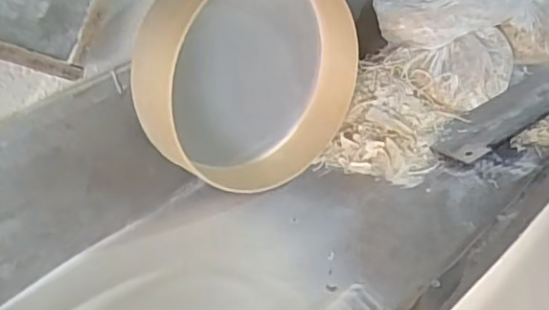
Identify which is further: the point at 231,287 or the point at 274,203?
the point at 274,203

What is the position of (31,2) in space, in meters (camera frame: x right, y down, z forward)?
(-0.228, -0.149, 0.648)

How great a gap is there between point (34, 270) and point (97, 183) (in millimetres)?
122

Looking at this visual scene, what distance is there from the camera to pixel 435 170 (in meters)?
0.821

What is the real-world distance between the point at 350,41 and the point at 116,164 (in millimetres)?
359

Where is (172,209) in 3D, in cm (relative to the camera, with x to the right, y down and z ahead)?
(-13.1, 7.4, 88.2)

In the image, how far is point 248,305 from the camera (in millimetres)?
705

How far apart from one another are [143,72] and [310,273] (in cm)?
31.1

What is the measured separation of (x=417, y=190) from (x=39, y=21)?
1.565ft

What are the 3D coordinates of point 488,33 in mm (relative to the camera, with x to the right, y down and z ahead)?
(366, -209, 980)

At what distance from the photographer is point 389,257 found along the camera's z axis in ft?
2.327

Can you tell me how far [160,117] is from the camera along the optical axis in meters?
0.788

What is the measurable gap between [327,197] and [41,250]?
0.352 meters

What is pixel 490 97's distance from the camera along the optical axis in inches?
36.79

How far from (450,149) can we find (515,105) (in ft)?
0.518

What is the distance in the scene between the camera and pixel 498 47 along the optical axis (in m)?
0.975

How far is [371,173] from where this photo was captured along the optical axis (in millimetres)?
848

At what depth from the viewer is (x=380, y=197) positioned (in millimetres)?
806

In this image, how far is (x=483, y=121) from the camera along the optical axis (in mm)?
868
